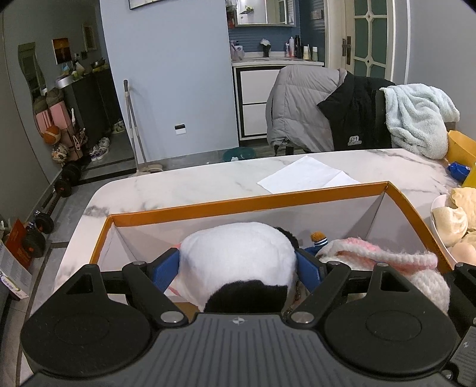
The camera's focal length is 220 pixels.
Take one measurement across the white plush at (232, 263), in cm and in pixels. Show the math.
Actual size ≈ 7.2 cm
Edge pixels: (177, 275), (294, 251)
Apparent size = √((294 - 177)² + (275 - 251)²) = 119 px
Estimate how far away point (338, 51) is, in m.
1.387
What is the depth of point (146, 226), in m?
0.196
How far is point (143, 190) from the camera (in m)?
0.414
